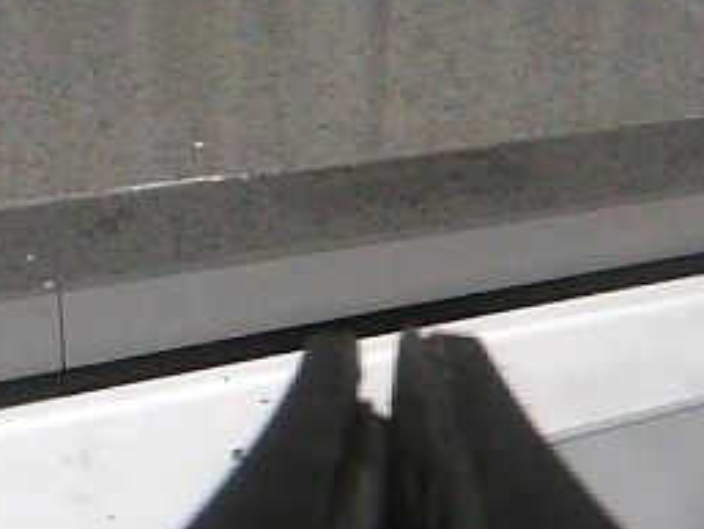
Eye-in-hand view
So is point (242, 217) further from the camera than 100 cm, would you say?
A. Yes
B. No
B
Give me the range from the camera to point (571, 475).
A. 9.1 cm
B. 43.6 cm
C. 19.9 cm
A
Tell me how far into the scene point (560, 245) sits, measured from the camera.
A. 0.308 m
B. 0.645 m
B
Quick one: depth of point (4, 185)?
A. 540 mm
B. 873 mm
A
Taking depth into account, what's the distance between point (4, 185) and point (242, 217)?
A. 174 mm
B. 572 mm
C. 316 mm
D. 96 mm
D
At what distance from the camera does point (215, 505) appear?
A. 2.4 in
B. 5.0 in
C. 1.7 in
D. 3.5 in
D
